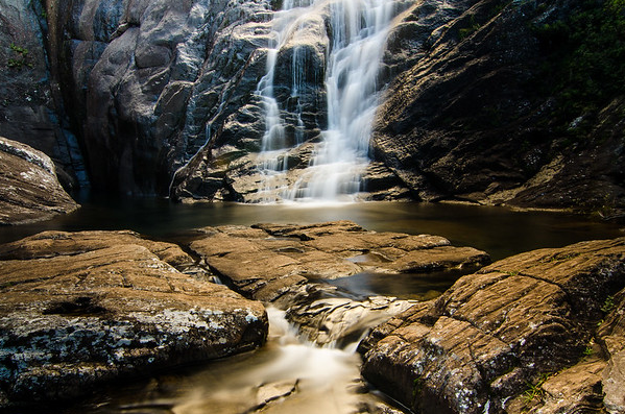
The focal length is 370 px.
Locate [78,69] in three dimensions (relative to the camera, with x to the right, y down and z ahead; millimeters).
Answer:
(-21001, -12259, 32524)

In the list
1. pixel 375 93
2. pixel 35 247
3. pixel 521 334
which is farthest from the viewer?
pixel 375 93

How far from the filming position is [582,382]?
107 inches

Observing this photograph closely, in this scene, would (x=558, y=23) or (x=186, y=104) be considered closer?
(x=558, y=23)

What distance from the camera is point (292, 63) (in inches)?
952

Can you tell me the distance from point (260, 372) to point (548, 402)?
2.66 meters

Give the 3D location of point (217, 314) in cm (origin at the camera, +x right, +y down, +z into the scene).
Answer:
(-116, 131, 433)

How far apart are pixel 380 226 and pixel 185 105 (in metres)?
20.9

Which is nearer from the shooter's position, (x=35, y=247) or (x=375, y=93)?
(x=35, y=247)

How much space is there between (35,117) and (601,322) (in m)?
39.7

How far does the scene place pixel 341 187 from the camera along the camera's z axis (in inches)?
800

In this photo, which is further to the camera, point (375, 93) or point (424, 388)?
point (375, 93)

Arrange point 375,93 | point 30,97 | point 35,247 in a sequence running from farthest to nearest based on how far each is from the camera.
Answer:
point 30,97, point 375,93, point 35,247

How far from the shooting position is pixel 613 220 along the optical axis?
11594 mm

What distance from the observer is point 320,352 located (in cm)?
448

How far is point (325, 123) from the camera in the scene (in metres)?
24.0

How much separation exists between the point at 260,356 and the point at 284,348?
0.36m

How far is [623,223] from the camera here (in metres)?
11.1

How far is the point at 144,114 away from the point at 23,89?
12.0 m

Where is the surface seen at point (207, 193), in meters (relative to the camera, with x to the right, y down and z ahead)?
(-6.73, -0.81, 23.03)

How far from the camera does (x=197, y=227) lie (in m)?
12.9

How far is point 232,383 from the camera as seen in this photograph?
3.74 metres

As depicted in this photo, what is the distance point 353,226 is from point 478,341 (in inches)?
295
